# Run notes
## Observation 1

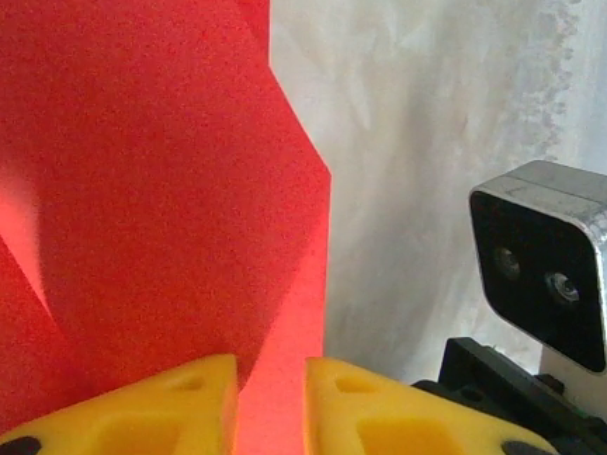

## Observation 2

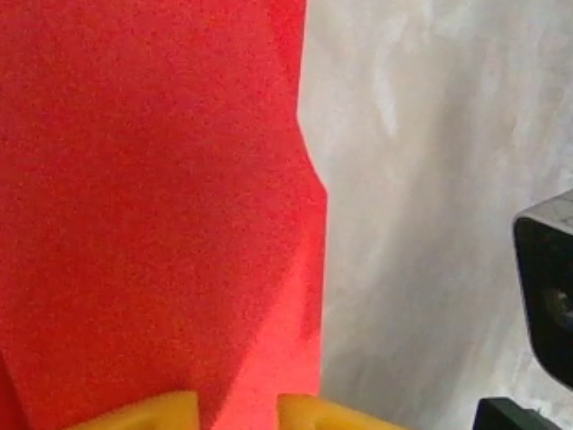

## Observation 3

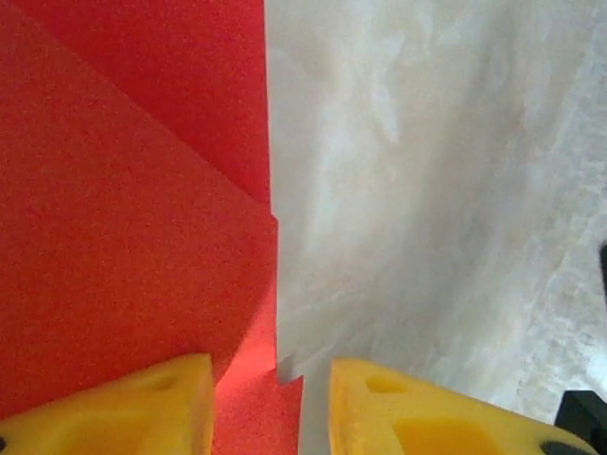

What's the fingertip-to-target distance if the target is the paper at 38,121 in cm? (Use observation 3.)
5.7
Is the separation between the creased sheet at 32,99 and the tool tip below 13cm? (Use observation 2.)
Yes.
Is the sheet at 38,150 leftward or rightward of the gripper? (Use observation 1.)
left
